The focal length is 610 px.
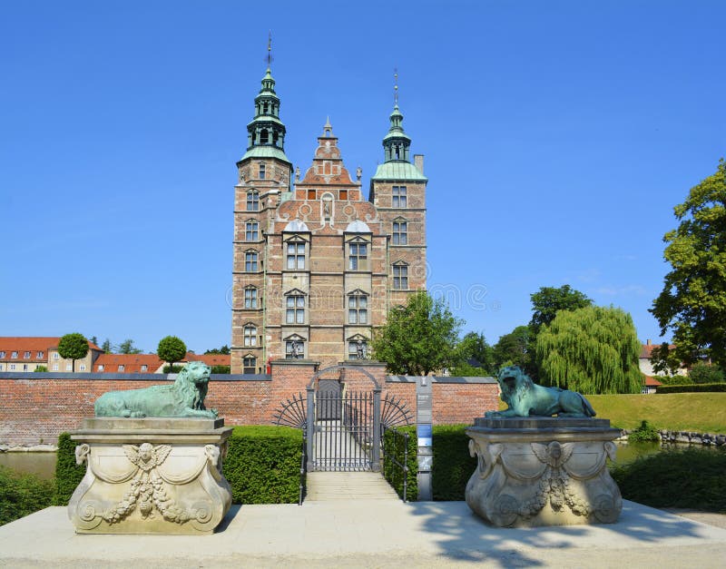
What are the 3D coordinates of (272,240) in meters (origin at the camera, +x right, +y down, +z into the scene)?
(-5.46, -2.63, 36.62)

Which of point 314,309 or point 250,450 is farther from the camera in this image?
point 314,309

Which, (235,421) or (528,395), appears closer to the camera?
(528,395)

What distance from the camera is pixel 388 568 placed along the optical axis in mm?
6219

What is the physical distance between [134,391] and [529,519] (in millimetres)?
5456

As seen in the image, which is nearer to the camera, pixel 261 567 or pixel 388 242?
pixel 261 567

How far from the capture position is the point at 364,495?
11039mm

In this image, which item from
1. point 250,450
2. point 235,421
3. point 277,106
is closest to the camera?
point 250,450

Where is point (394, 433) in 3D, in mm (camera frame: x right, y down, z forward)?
(629, 2989, 12164)

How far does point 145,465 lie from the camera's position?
7473mm

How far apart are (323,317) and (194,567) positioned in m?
29.9

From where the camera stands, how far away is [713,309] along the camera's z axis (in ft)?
76.9

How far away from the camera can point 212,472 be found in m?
7.61

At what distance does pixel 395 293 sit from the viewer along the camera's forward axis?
39.6m

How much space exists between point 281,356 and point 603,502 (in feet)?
94.2

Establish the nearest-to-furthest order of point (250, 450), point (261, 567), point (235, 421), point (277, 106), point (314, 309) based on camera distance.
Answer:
1. point (261, 567)
2. point (250, 450)
3. point (235, 421)
4. point (314, 309)
5. point (277, 106)

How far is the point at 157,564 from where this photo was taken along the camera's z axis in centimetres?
632

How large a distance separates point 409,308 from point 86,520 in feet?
87.3

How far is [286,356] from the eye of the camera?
3572 cm

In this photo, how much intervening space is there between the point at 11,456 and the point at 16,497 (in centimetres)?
995

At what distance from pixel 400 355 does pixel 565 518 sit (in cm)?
2350

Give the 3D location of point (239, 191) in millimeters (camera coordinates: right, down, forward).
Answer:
(-8438, -6305, 41250)

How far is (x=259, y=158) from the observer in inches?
1638
